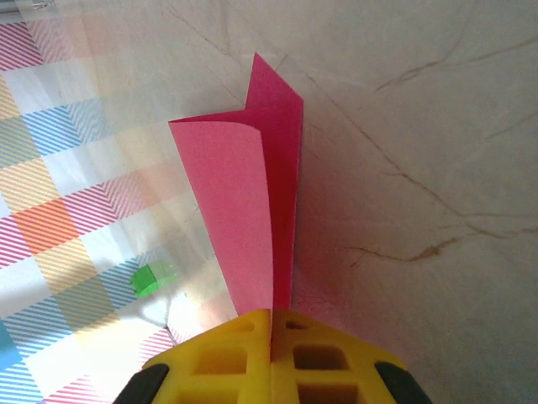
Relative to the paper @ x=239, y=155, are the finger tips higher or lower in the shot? Lower
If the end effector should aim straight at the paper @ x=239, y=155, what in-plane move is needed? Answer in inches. 0.4 in to the left, 1.6 in up
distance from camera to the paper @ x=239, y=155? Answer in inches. Approx. 3.9 in
